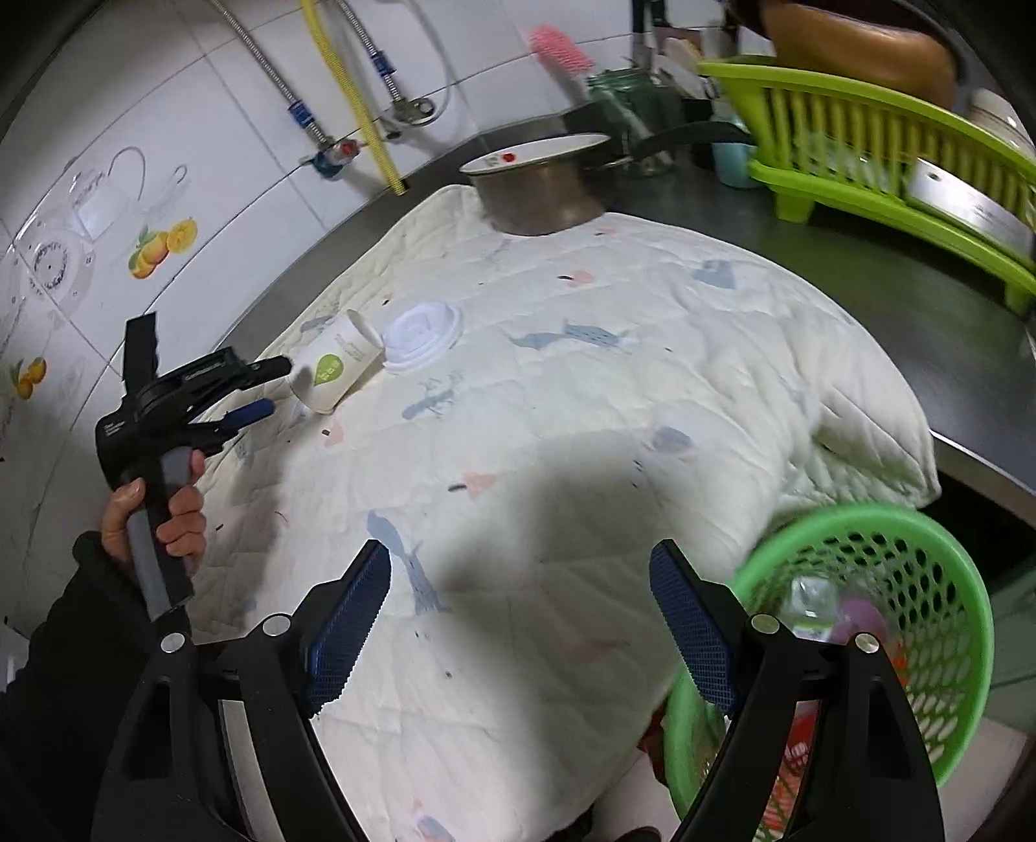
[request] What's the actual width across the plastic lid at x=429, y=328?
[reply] I'd say 0.083 m.
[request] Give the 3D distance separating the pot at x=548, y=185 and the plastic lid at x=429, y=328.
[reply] Looks like 0.203 m.
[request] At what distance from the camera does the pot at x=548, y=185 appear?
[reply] Roughly 0.362 m.
